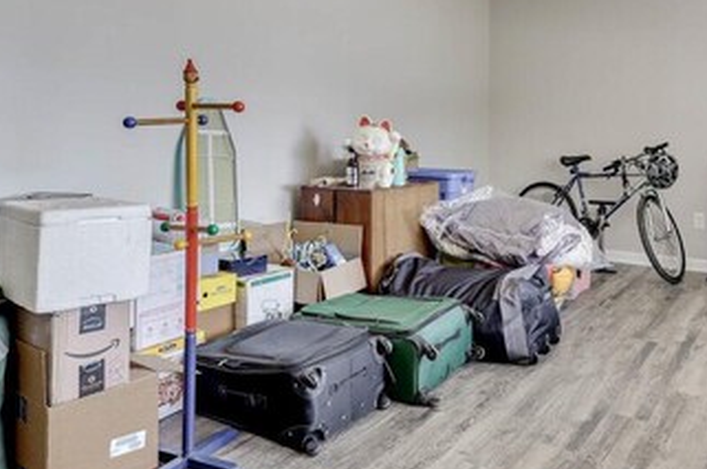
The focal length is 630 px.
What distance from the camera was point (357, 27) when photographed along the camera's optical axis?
415 cm

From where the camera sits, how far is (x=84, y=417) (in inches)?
82.3

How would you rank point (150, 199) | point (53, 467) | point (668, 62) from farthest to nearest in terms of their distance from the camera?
point (668, 62)
point (150, 199)
point (53, 467)

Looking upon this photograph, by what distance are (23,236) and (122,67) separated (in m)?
1.26

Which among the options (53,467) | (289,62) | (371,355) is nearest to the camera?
(53,467)

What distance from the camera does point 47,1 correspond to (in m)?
2.74

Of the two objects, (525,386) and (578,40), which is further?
(578,40)

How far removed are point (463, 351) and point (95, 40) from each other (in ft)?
7.04

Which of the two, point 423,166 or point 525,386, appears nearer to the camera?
point 525,386

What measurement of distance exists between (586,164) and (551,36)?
46.4 inches

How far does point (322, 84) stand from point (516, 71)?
2.29 metres

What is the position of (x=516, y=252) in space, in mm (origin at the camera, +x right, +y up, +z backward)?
(944, -100, -3516)

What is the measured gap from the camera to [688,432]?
87.7 inches

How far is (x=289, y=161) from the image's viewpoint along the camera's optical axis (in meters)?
3.84

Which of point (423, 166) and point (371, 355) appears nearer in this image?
point (371, 355)

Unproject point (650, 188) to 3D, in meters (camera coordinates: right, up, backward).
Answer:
(2.37, 0.36, -4.64)

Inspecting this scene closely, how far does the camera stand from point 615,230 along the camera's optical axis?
5032 millimetres

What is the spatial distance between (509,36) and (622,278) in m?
2.41

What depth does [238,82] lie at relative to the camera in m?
3.48

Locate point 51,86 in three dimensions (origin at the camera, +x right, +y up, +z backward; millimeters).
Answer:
(-1200, 622, -2796)

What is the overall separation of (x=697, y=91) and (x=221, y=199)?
3.62 meters

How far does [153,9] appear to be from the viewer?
3071 mm

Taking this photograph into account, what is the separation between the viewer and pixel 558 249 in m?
3.58
